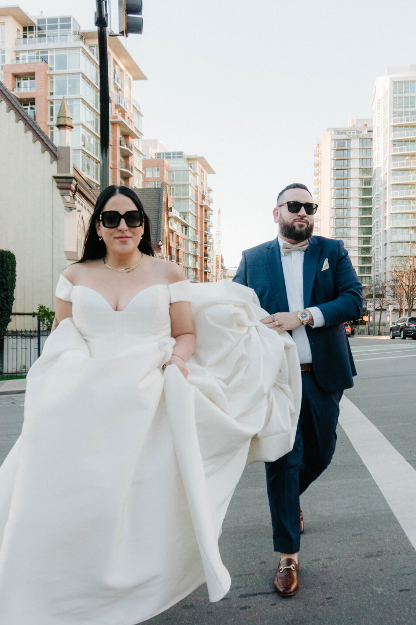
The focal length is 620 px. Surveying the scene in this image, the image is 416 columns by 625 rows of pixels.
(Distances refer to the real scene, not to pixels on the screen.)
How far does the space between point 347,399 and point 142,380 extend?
30.0 ft

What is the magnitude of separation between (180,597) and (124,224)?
1.73 meters

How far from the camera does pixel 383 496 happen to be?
5.02 m

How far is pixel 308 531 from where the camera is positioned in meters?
4.31

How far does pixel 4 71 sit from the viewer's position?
63.2m

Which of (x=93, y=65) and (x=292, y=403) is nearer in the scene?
(x=292, y=403)

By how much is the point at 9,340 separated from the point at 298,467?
17.3 meters

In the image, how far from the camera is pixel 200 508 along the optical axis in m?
2.49

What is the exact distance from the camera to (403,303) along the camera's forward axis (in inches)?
3095

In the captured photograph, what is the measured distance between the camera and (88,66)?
6557cm

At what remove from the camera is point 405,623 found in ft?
9.53

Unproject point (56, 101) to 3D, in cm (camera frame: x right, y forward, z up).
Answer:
(-1500, 6280, 2085)

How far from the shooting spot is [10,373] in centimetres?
1887

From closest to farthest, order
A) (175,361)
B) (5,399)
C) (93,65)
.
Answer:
1. (175,361)
2. (5,399)
3. (93,65)

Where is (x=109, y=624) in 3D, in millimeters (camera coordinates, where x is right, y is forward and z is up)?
(-383, 2393, -1216)

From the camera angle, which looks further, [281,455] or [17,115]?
[17,115]

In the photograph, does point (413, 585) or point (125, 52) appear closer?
point (413, 585)

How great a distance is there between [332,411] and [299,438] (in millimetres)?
302

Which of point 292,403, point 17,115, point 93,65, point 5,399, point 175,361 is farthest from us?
point 93,65

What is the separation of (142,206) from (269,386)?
3.87 feet

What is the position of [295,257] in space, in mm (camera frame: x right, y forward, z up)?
(542, 3862, 342)

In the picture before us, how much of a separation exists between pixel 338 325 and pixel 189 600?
181 cm

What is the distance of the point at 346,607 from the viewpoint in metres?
3.10
